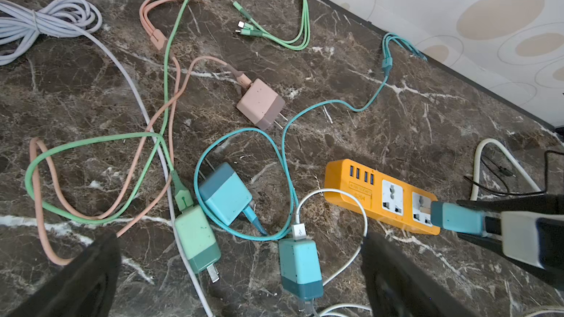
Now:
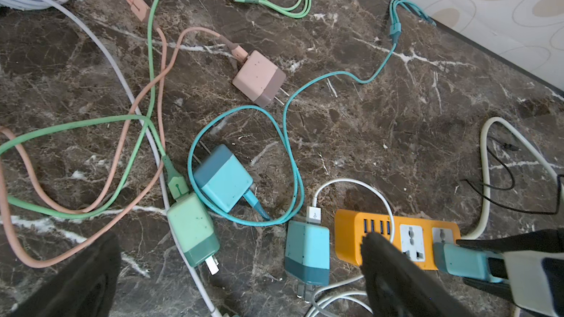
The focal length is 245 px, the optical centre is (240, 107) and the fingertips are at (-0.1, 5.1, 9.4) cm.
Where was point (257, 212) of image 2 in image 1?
[255, 228]
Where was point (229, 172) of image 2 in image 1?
[231, 188]
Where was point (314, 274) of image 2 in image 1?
[308, 290]
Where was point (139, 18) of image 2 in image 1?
[157, 47]
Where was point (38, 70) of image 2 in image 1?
[67, 89]
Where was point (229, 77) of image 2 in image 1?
[233, 102]
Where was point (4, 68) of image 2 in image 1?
[38, 86]
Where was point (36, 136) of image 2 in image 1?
[65, 148]
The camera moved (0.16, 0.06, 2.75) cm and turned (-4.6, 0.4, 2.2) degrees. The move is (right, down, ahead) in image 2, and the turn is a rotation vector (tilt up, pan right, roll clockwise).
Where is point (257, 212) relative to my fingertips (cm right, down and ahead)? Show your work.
Match in image 1: (255, 228)
Lens distortion: small
With the camera's turn undone = (255, 228) rotated by (4.6, -0.4, -2.2) degrees = (257, 204)
Parallax in y = 204 - 212 = -8 px, too small to triangulate
Depth by eye ≈ 25.1 cm
Right of the camera ≈ 1.7 cm
Down from the camera ≈ 10.1 cm
Offset = (right, down, depth) - fingertips = (1.7, 10.1, 25.1) - (-0.1, 5.1, 9.4) = (1.8, 5.0, 15.7) cm
Between the fingers? no
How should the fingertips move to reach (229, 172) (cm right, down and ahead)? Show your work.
Match in image 1: (231, 188)
Lens distortion: small
With the camera's turn undone = (231, 188) rotated by (4.6, -0.4, -2.2) degrees = (232, 167)
Parallax in y = 167 - 172 = -5 px, too small to triangulate
Depth by eye ≈ 22.5 cm
Right of the camera ≈ -1.0 cm
Down from the camera ≈ 5.5 cm
Offset = (right, down, depth) - fingertips = (-1.0, 5.5, 22.5) - (-0.1, 5.1, 9.4) = (-0.9, 0.4, 13.1) cm
Between the fingers? no
